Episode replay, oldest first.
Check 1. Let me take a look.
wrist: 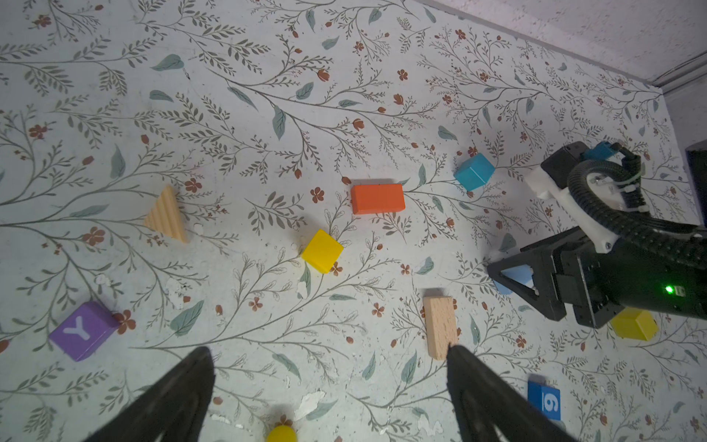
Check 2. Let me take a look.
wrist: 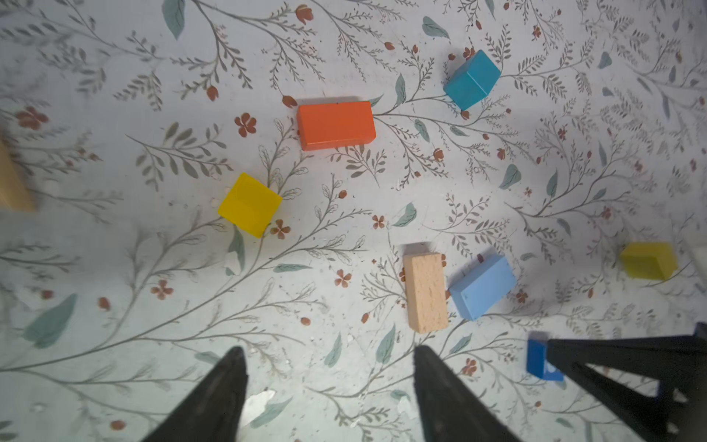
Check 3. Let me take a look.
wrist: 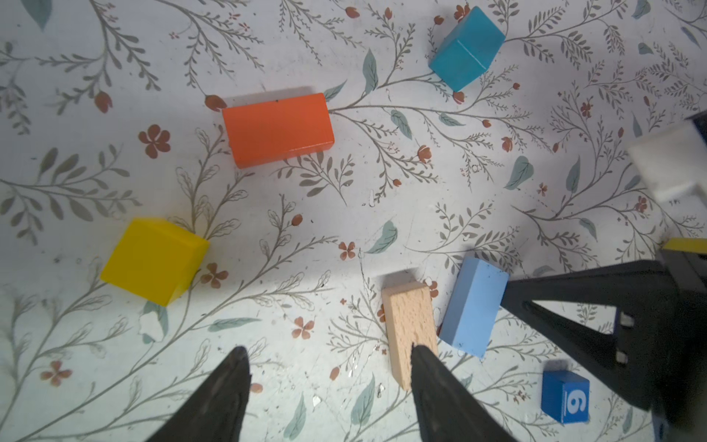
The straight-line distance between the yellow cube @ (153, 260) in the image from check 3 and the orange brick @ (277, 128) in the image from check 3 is 89 mm.
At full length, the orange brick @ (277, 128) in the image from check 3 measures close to 59 mm.
